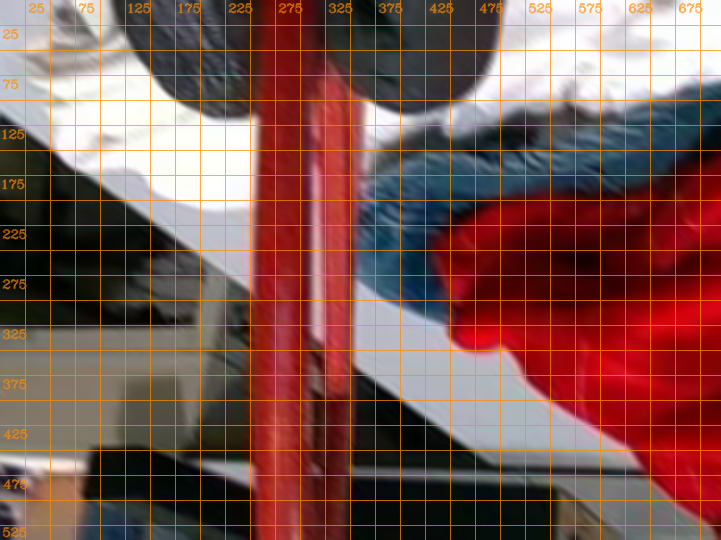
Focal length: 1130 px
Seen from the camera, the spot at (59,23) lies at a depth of 15 in.
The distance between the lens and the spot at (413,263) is 15 in.
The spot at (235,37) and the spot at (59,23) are 13 in apart.
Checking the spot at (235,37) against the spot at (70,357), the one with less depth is the spot at (235,37).
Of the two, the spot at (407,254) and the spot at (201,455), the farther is the spot at (201,455).
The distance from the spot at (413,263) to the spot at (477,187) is 2 in.
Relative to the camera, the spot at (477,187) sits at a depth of 14 in.
